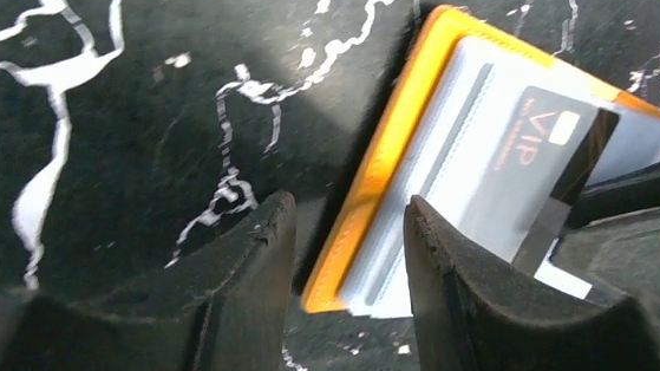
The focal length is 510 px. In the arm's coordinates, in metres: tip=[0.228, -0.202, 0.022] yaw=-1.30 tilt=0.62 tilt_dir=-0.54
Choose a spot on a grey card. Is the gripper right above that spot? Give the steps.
Grey card: pixel (524, 164)
Going straight down, the gripper lands at: (333, 186)
Error right in the image: about 0.066 m
Error up in the image: about -0.003 m
Image right, in the arm's axes = (cos(yaw), sin(yaw)) = (cos(-1.30), sin(-1.30)) = (0.267, -0.964)
Image up, in the arm's axes = (-sin(yaw), cos(yaw)) = (0.964, 0.267)
Move = error right * image right + error up * image up = 0.066 * (0.267, -0.964) + (-0.003) * (0.964, 0.267) = (0.015, -0.064) m
Target = tip + move = (0.228, -0.202) + (0.015, -0.064) = (0.243, -0.266) m
Length of the move = sqrt(0.015^2 + (-0.064)^2) = 0.066 m
Lined up (within 0.02 m)? 0.066 >= 0.02, so no
